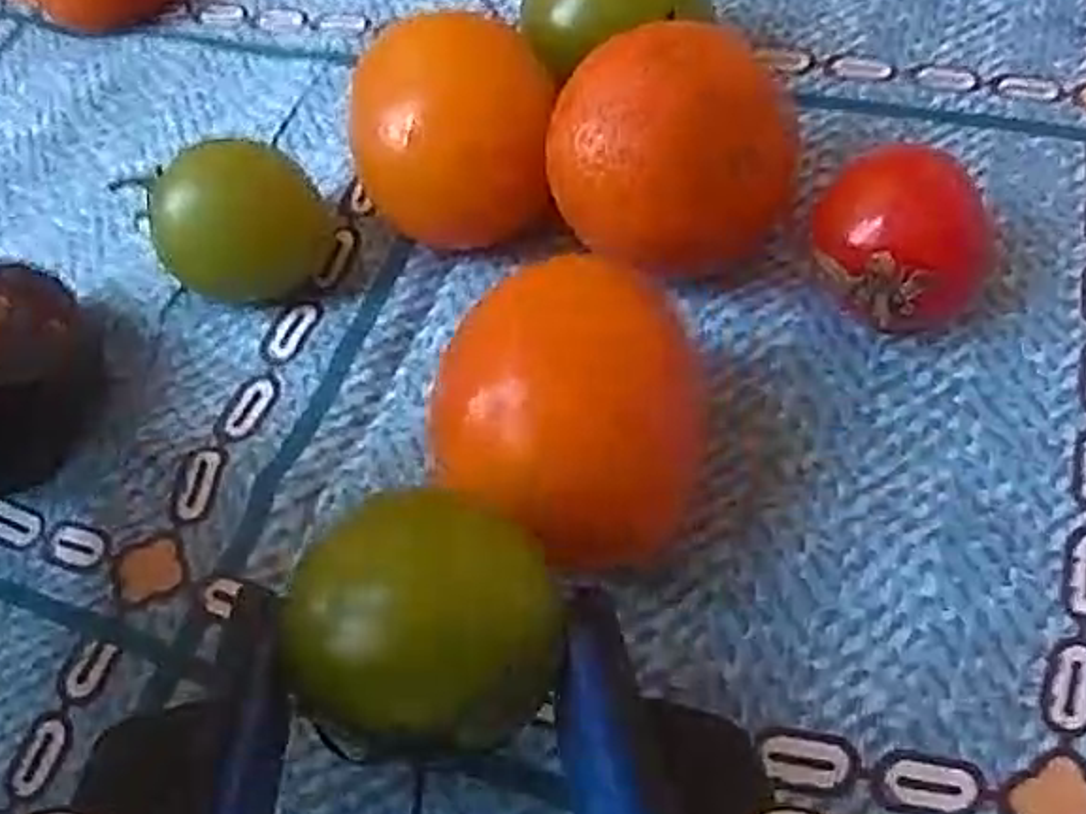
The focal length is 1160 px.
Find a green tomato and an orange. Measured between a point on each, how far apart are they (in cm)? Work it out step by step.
Green tomato: pixel (421, 615), depth ≈ 10.9 cm
Orange: pixel (568, 407), depth ≈ 13.3 cm
Offset in the image plane ≈ 2.5 cm
Depth offset = 13.3 - 10.9 = 2.4 cm
Total distance = √(offset in the image plane² + depth offset²) = √(2.5² + 2.4²) = 3.5 cm
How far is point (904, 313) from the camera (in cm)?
15.3
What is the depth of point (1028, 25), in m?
0.196
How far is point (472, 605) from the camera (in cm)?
11.0
